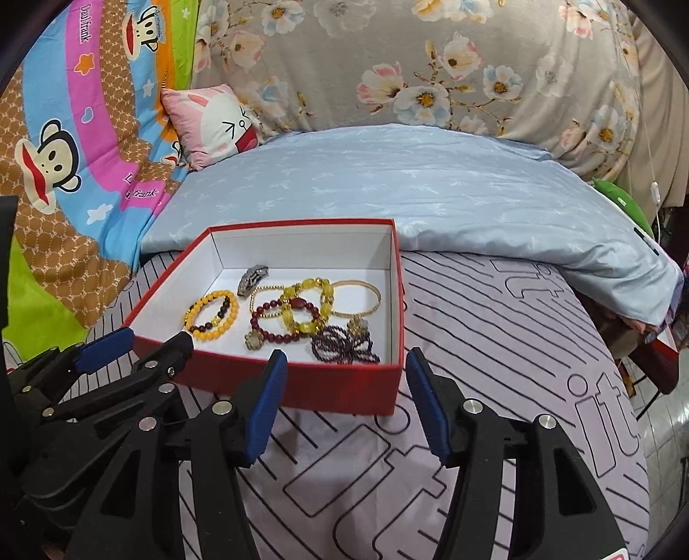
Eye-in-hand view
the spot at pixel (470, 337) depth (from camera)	222 millimetres
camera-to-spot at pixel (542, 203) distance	407 millimetres
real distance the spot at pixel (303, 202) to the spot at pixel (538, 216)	397 millimetres
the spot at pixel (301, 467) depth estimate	149 millimetres
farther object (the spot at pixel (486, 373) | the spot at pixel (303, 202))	The spot at pixel (303, 202)
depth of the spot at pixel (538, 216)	355 millimetres
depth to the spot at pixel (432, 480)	134 millimetres
